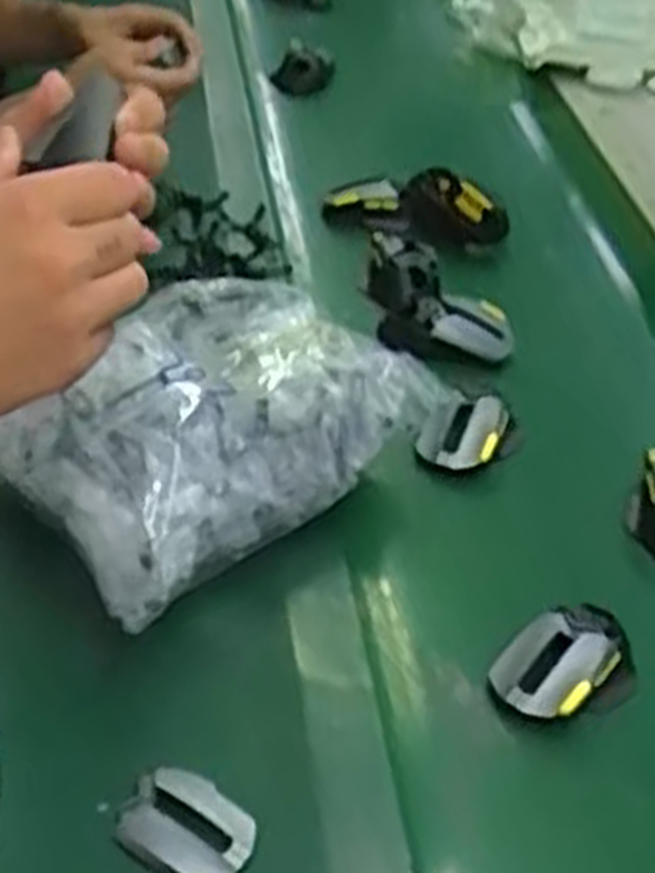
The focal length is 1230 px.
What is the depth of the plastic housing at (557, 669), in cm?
81.4
